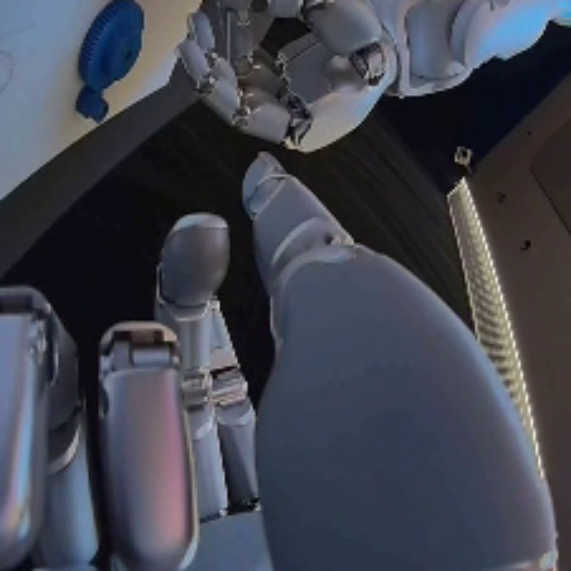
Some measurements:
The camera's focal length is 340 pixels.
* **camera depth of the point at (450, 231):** 2.57 m.
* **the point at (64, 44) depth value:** 0.17 m.
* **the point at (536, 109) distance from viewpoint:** 2.35 m.
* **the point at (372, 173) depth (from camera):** 2.04 m.
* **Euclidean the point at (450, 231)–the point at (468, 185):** 0.49 m.
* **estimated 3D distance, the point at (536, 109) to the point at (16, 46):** 3.41 m.
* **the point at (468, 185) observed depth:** 2.74 m.
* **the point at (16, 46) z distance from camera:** 0.13 m.
